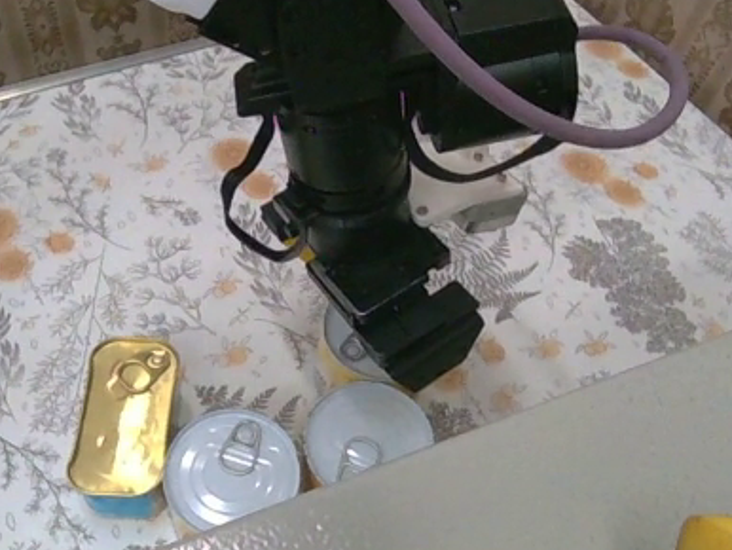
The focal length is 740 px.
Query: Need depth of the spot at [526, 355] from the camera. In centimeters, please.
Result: approx. 54.4 centimeters
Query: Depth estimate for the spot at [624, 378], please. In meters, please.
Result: approx. 0.125 meters
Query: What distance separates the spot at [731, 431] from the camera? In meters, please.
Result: approx. 0.122 meters
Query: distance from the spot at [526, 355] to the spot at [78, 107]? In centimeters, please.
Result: approx. 43.3 centimeters
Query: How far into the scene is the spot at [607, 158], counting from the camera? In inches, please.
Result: approx. 26.7 inches
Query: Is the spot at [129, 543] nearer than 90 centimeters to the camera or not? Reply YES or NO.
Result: YES
